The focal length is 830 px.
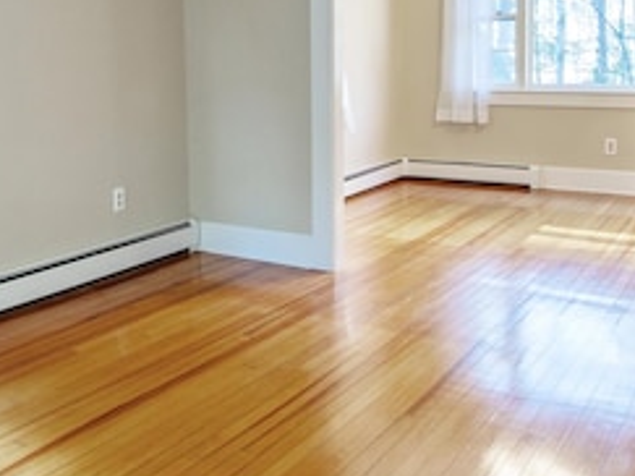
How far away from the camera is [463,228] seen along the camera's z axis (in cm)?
586

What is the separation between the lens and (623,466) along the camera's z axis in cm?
270

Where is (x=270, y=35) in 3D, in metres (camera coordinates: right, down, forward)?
(-0.27, -1.14, 4.61)

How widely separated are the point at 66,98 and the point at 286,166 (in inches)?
51.9

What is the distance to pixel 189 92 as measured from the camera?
4902 millimetres

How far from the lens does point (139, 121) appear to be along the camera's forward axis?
4.57 m

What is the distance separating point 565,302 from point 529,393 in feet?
3.89

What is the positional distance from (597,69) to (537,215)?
1.61 metres

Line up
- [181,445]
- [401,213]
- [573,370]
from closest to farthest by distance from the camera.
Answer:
[181,445] → [573,370] → [401,213]

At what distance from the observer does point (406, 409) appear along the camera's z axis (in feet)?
9.88

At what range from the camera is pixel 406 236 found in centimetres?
564

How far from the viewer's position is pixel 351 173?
23.1ft

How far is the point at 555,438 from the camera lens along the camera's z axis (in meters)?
2.86

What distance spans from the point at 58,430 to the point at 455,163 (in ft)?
18.2

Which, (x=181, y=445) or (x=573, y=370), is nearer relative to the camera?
(x=181, y=445)

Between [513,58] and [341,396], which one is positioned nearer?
[341,396]

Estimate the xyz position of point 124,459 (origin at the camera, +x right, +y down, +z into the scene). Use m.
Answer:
(-0.60, 0.66, 2.57)

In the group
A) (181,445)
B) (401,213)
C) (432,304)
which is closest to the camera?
(181,445)

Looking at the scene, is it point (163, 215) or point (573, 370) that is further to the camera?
point (163, 215)

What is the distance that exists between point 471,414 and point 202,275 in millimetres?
1981

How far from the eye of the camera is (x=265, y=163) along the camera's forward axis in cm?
478

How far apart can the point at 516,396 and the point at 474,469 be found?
23.4 inches

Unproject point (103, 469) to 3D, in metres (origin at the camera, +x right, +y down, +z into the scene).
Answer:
(-0.64, 0.68, 2.50)
